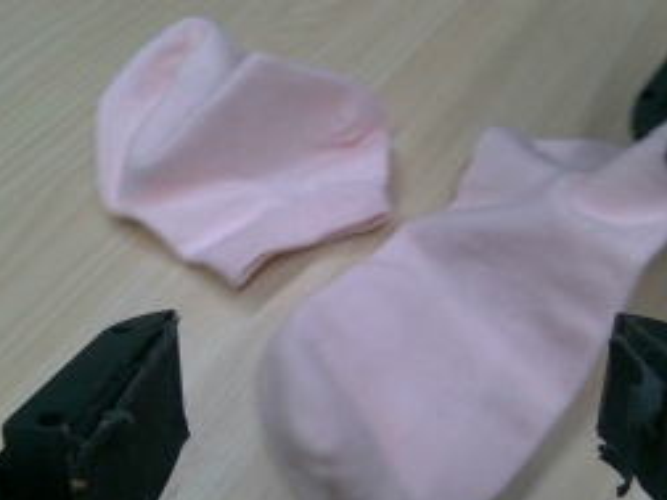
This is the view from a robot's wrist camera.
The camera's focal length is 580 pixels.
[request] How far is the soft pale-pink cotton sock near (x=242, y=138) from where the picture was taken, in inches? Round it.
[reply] 8
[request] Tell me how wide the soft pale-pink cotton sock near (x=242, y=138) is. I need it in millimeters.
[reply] 75
